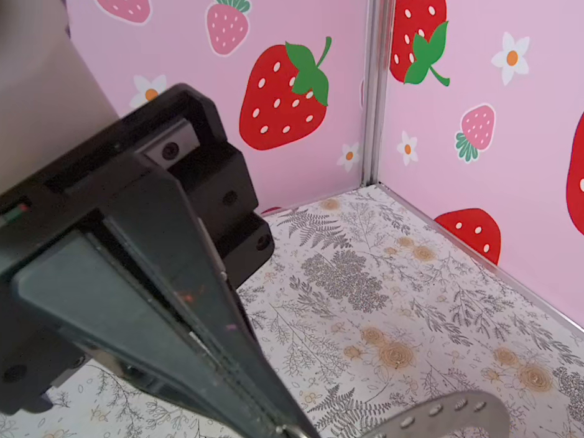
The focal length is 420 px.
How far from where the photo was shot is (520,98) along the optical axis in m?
0.57

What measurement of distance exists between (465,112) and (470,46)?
0.09m

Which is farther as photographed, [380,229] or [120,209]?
[380,229]

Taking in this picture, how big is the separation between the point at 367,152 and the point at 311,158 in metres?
0.13

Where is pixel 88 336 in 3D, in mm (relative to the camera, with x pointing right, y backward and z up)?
(-46, -104, -26)

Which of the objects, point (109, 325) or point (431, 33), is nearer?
point (109, 325)

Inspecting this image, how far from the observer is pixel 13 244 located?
0.370 feet

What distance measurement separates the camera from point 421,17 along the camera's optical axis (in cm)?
71.0

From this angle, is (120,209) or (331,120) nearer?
(120,209)

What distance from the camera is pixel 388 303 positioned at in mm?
587

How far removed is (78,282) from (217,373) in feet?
0.13

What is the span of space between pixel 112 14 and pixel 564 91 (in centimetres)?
60.8

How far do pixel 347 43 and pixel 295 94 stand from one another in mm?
133

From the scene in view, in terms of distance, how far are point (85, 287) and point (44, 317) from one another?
11 millimetres

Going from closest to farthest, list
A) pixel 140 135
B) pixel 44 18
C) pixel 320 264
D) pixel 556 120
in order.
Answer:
pixel 44 18
pixel 140 135
pixel 556 120
pixel 320 264

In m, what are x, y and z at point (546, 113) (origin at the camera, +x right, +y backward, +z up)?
(0.351, -0.542, 0.136)

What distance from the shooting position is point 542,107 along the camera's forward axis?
0.55m

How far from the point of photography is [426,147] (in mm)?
769

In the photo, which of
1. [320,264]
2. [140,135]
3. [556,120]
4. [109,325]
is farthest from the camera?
[320,264]

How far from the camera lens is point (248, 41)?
0.72 metres

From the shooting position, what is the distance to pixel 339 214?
0.79 meters

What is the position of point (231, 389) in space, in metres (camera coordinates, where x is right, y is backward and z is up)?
(-0.014, -0.101, -0.039)

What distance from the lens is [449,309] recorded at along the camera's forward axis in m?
0.57
